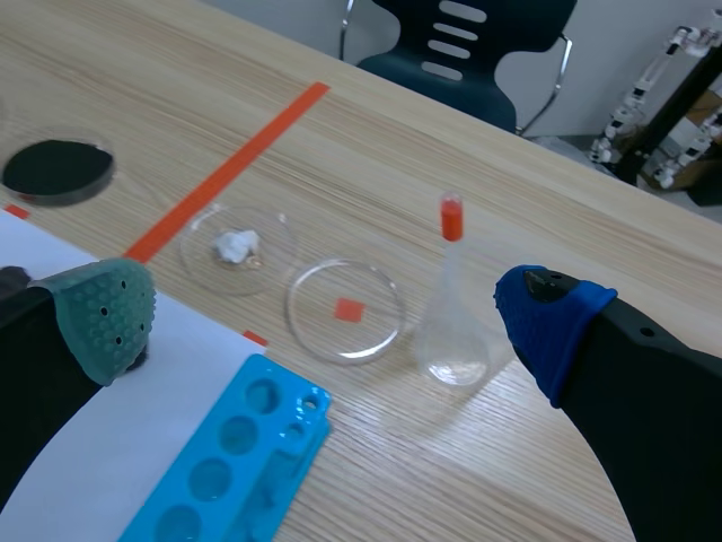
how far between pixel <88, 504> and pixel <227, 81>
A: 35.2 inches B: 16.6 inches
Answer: B: 16.6 inches
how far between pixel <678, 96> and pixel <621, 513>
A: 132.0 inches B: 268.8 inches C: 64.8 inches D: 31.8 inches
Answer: C: 64.8 inches
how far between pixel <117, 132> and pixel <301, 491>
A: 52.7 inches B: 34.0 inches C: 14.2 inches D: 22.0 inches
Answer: C: 14.2 inches
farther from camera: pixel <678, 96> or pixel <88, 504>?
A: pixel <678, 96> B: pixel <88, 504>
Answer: A: pixel <678, 96>
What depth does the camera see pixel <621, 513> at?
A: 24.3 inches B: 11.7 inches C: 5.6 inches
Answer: B: 11.7 inches
